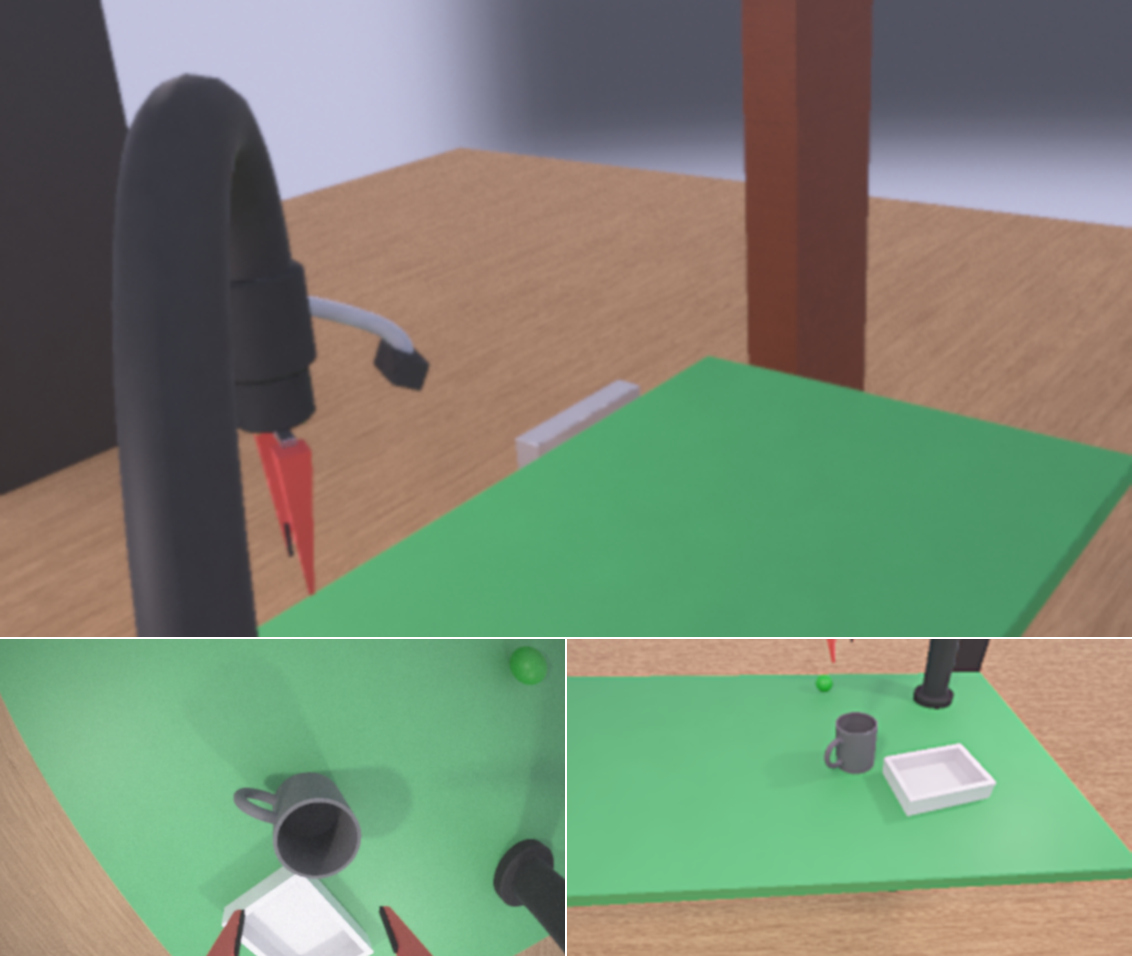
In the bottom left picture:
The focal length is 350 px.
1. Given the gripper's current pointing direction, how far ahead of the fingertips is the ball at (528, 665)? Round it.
16 cm
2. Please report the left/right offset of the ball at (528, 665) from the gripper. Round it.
right 21 cm
